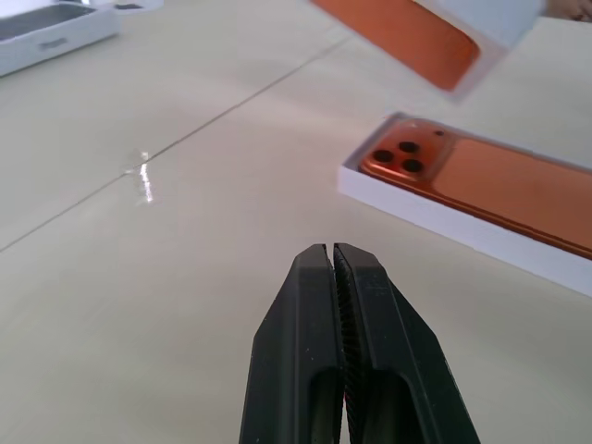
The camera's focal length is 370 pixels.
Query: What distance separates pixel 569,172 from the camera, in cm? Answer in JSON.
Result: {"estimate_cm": 21.7}
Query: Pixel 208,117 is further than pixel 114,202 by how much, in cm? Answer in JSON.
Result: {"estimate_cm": 7.1}
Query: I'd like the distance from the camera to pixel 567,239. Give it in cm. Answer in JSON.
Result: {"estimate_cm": 18.0}
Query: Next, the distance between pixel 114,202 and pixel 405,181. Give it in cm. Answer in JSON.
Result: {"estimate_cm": 18.6}
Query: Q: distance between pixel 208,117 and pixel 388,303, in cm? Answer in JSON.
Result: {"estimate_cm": 28.1}
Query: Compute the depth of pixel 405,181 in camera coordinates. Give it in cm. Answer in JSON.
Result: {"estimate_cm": 21.3}
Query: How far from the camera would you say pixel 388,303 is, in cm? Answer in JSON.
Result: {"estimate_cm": 6.8}
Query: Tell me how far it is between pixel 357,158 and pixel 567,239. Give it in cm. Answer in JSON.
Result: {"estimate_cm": 12.2}
